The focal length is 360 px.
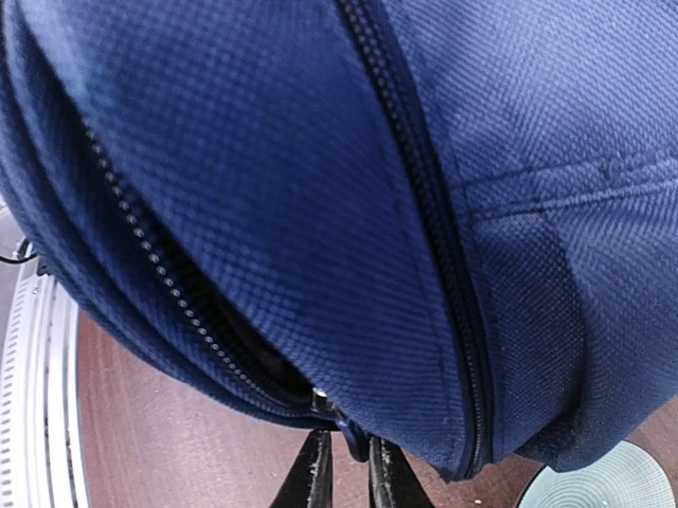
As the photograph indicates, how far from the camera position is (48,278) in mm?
351

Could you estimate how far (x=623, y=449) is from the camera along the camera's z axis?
0.14 m

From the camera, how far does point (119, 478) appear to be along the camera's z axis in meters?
0.20

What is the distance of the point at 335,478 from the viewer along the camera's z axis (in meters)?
0.20

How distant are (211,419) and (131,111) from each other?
259mm

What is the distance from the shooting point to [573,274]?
0.05m

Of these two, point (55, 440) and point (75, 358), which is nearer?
point (55, 440)

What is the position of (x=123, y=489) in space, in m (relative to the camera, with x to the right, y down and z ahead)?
(-0.169, 0.182, 0.197)

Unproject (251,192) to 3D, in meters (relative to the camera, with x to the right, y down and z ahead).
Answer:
(-0.011, -0.007, 0.043)

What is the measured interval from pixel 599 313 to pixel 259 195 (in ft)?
0.19

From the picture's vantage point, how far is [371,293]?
0.176 feet

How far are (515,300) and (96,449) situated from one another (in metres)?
0.33

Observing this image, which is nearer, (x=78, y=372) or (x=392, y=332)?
(x=392, y=332)

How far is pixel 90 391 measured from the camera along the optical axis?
25.4cm

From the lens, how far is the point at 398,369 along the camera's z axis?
0.06m

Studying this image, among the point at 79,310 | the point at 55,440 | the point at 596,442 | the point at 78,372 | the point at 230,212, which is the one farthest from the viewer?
the point at 79,310

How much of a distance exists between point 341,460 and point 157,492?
14.1cm
